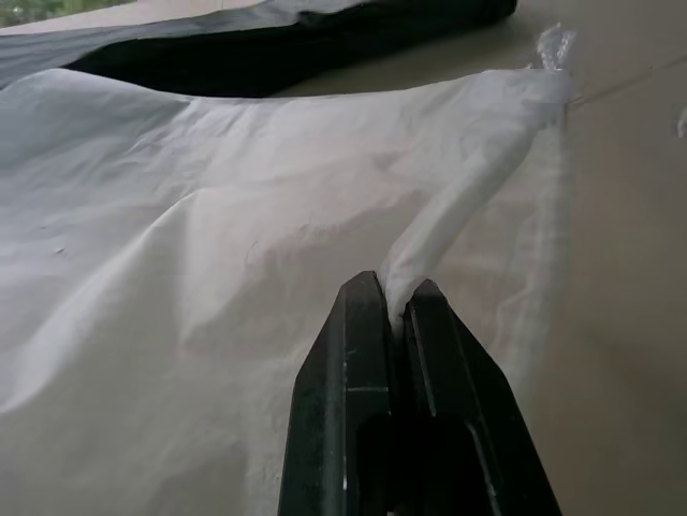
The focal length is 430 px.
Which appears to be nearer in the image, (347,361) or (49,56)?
(347,361)

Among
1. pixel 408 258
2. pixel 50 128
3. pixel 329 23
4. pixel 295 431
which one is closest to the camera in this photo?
pixel 295 431

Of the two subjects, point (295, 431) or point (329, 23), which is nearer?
point (295, 431)

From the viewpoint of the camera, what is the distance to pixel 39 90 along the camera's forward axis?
0.21m

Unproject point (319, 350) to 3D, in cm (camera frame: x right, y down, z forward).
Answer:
(-0.4, 1.5, 6.8)

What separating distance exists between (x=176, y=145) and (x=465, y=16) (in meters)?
0.30

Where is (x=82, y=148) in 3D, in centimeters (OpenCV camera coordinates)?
(-12.4, -5.3, 19.9)

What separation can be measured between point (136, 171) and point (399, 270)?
15.6 centimetres

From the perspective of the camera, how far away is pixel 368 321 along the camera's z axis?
7.0 cm

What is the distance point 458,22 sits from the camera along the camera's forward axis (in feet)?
1.23

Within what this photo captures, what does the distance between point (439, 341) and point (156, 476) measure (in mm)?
63

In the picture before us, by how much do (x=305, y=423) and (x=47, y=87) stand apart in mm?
235

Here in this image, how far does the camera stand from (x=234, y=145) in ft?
0.65

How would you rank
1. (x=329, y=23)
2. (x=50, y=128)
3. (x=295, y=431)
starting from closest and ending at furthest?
1. (x=295, y=431)
2. (x=50, y=128)
3. (x=329, y=23)

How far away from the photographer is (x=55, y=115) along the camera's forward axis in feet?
0.67

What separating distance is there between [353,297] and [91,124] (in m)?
0.20

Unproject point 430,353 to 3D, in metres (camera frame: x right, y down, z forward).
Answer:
(0.013, 0.014, 0.065)

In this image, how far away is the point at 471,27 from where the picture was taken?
1.271 feet

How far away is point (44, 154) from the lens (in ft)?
0.64

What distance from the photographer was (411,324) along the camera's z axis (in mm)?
71

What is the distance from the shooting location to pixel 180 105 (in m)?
0.23
